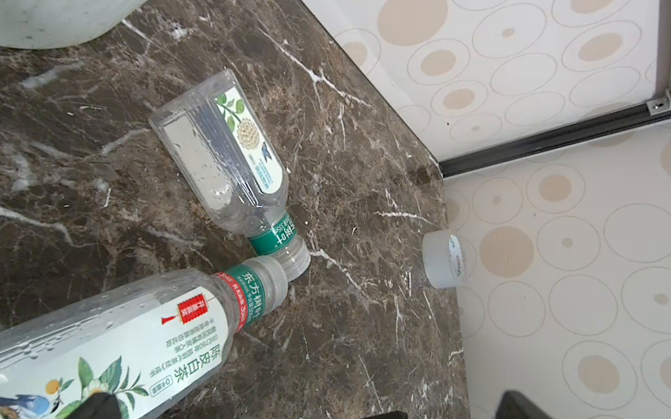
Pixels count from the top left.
Camera-to-surface at (443, 406) range?
62.8 centimetres
whats closer to the camera the surface at (21, 281) or the surface at (325, 320)
The surface at (21, 281)
Which one is closer up, the surface at (320, 216) or the surface at (550, 96)?
The surface at (320, 216)
Which is nearer to us in this shot, the surface at (607, 199) or the surface at (339, 159)?
The surface at (339, 159)
